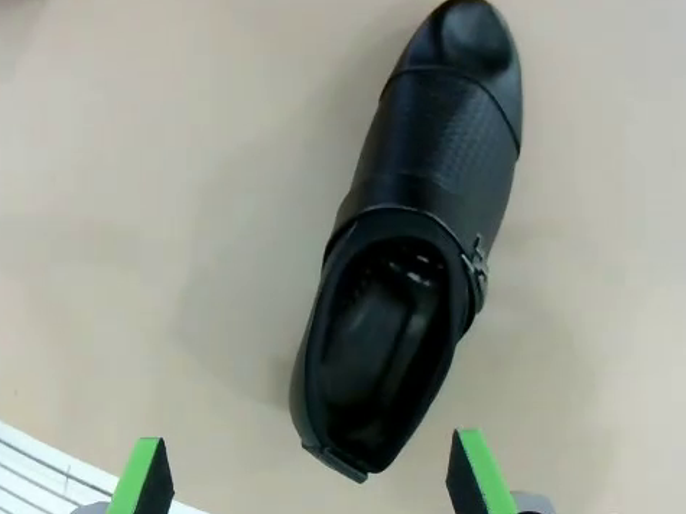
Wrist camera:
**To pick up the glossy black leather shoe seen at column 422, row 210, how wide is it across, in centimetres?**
7.2 cm

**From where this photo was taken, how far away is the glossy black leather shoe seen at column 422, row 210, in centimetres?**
21.5 cm

